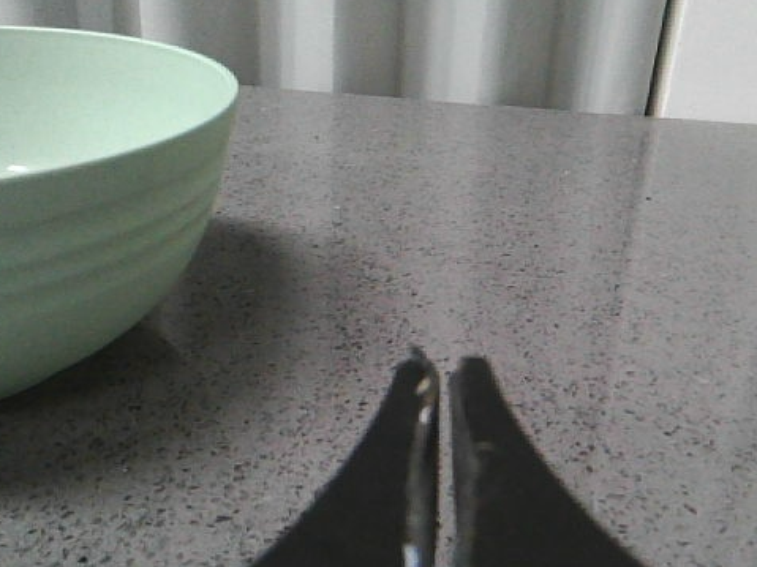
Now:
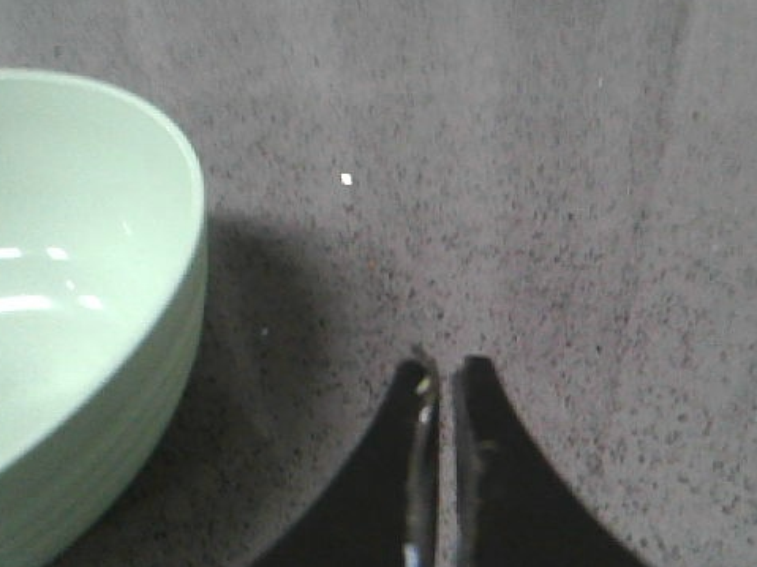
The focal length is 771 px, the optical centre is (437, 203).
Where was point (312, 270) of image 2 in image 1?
[299, 258]
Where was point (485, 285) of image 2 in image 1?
[457, 279]
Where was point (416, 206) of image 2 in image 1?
[398, 228]
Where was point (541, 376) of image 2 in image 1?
[503, 338]
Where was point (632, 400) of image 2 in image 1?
[586, 360]
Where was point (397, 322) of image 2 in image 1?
[374, 295]
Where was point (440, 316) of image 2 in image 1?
[413, 294]
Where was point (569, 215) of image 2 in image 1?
[535, 245]
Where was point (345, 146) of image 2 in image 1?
[337, 188]
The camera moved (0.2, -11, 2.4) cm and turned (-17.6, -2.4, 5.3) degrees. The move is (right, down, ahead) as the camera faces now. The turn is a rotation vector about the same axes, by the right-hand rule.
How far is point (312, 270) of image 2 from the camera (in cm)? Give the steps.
Same point in image 1: (299, 258)
Lens distortion: small
Without the rotation = (299, 258) rotated by (17.6, 2.4, -5.3) degrees = (324, 30)
Shift in y = 30 − 270 = -240 px
Pixels from centre = 30 − 203 = -173 px
Depth = (focal length × move down − pixels from centre × move ahead) / shift = (771 × (-11) − (-173) × 2.4) / (-240) = (-8481 − (-415.2)) / (-240) = -8065.8 / (-240) = 33.6 cm
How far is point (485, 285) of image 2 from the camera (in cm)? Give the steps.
Same point in image 1: (457, 279)
Lens distortion: small
Without the rotation = (457, 279) rotated by (17.6, 2.4, -5.3) degrees = (486, 36)
Shift in y = 36 − 285 = -249 px
Pixels from centre = 36 − 203 = -167 px
Depth = (focal length × move down − pixels from centre × move ahead) / shift = (771 × (-11) − (-167) × 2.4) / (-249) = (-8481 − (-400.8)) / (-249) = -8080.2 / (-249) = 32.5 cm
